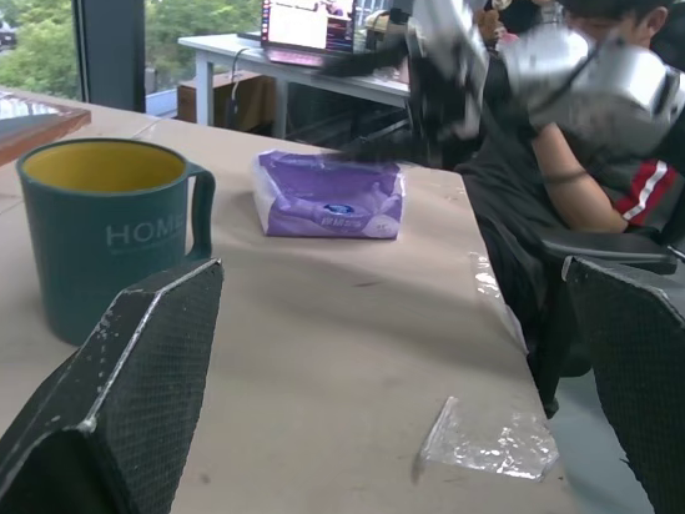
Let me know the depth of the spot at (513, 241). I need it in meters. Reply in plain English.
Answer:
Its depth is about 0.829m.
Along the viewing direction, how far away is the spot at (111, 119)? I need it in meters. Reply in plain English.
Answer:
Somewhere near 0.597m.
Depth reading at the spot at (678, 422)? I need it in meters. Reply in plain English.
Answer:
Around 0.065m.
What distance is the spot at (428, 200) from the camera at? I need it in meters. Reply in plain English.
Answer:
Its depth is about 0.542m.
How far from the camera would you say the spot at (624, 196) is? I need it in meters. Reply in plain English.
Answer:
Around 0.927m.
